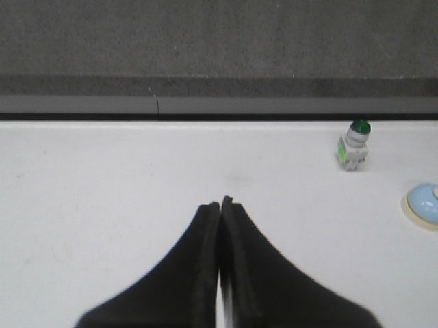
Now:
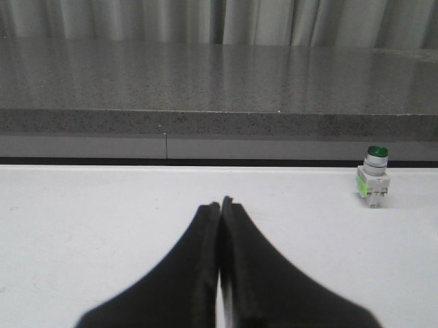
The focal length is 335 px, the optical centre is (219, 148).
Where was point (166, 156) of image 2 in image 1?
[157, 112]
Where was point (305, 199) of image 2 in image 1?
[289, 162]
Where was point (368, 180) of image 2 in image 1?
[348, 152]
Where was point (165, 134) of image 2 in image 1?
[155, 95]
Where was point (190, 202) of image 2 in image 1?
[182, 167]
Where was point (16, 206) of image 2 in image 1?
[22, 173]
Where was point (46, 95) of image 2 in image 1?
[29, 50]
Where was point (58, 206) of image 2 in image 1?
[61, 173]
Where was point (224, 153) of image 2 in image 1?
[214, 110]
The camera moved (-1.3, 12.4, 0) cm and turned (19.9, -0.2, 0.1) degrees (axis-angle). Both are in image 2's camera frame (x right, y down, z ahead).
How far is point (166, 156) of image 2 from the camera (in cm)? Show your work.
Same point in image 1: (157, 112)
Lens distortion: small
Corrected for the turn = (157, 112) rotated by (-19.9, 0.2, -0.1) degrees = (157, 230)
Parallax in y = 230 - 156 = 74 px
Pixels from centre = 230 - 148 = 82 px
Depth = (focal length * move down - pixels from centre * move ahead) / parallax = (335 * 12.4 - 82 * 0) / 74 = (4154 - 0) / 74 = 4154 / 74 = 56.1 cm
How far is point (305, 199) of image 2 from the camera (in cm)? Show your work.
Same point in image 1: (289, 162)
Lens distortion: small
Corrected for the turn = (289, 162) rotated by (-19.9, 0.2, -0.1) degrees = (296, 285)
Parallax in y = 285 - 199 = 86 px
Pixels from centre = 285 - 148 = 137 px
Depth = (focal length * move down - pixels from centre * move ahead) / parallax = (335 * 12.4 - 137 * 0) / 86 = (4154 - 0) / 86 = 4154 / 86 = 48.3 cm
